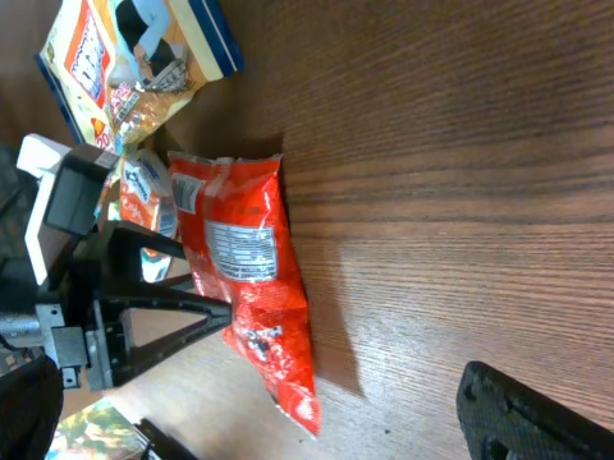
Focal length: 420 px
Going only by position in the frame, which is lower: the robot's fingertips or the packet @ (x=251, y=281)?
the robot's fingertips
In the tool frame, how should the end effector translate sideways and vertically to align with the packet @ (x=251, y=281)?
left by 0.5 centimeters, down by 5.2 centimeters
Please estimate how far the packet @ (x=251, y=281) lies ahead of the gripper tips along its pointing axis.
12.8 centimeters
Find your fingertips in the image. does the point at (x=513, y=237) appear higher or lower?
higher
